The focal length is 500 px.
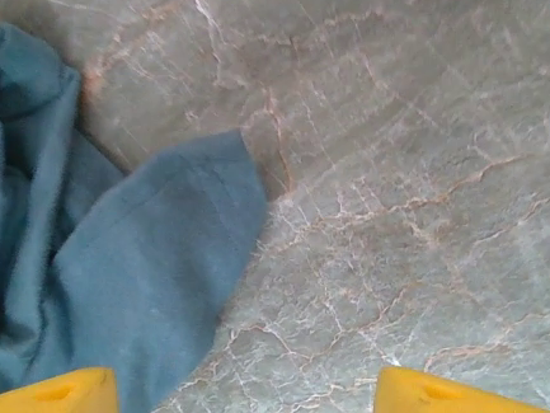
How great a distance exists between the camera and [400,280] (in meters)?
0.18

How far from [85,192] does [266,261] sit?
7.7 cm

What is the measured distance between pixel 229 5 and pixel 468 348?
0.15 meters

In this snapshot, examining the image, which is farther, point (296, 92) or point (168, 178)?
point (296, 92)

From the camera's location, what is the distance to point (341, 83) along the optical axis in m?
0.18

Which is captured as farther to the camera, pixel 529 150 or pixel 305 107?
pixel 305 107

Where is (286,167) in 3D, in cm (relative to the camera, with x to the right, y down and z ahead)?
(0.4, -1.5, 18.9)

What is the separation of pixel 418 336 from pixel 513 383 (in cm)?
3.3

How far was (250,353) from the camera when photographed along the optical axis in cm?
20.1

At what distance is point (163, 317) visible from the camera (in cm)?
16.7

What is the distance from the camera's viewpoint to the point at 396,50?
17.4 centimetres

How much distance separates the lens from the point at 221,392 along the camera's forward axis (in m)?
0.21

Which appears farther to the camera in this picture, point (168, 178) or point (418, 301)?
point (418, 301)

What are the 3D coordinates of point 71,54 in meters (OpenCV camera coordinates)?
(-0.090, -0.068, 0.214)

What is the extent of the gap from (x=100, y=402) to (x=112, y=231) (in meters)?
0.08

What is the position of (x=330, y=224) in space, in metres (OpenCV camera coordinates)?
(0.020, 0.007, 0.186)

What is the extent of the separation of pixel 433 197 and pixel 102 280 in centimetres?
11.8

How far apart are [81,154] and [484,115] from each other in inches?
6.06

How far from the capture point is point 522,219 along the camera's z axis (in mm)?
167

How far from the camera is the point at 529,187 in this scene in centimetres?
16.6

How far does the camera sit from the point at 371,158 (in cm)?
18.0
